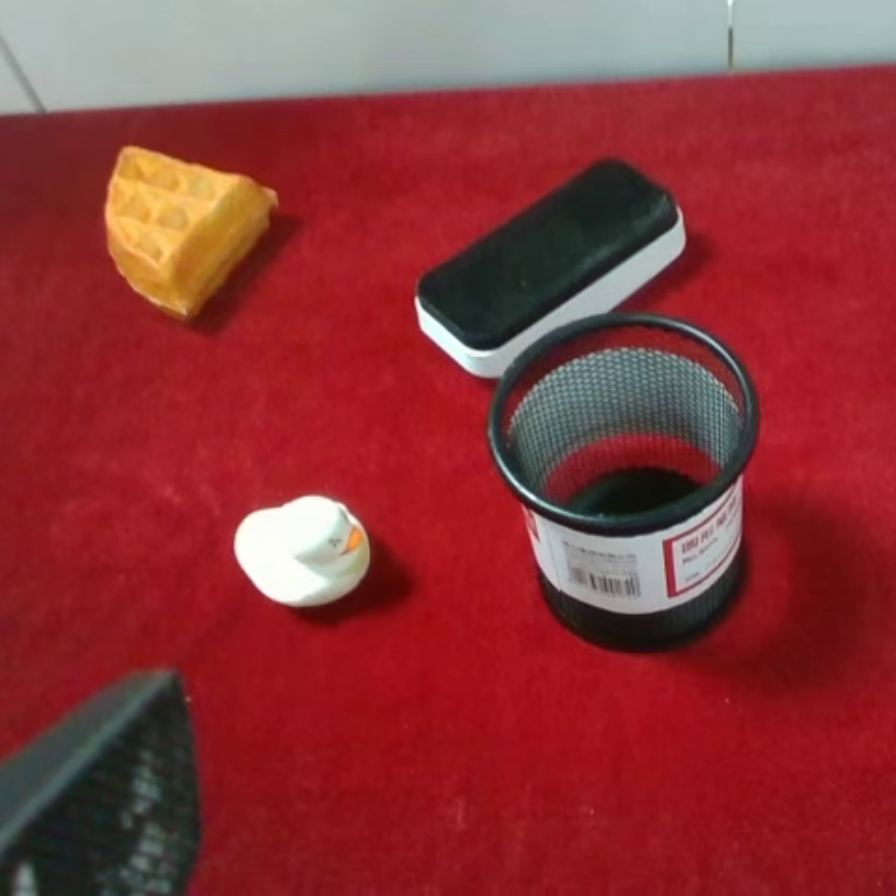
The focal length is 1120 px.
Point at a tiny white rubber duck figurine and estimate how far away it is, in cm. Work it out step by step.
Location: (301, 551)
Edge pixels: (244, 571), (364, 534)
Apparent size = √((364 - 244)² + (571 - 534)²) = 126 px
Physical size ≈ 4.9 cm
Depth = focal length · physical size / apparent size = 1120 · 4.9 / 126 = 43.6 cm
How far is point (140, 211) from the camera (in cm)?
54.9
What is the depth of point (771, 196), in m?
0.561
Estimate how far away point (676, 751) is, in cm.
39.9
